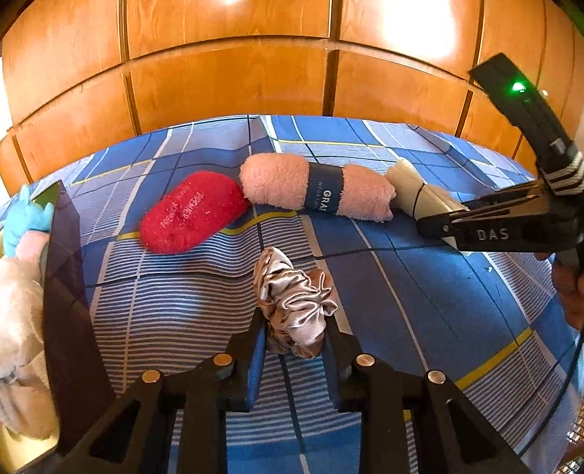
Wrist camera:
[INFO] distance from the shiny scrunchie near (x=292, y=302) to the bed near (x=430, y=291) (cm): 10.8
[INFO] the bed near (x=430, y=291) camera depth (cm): 14.3
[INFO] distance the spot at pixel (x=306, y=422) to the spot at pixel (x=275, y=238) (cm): 12.1
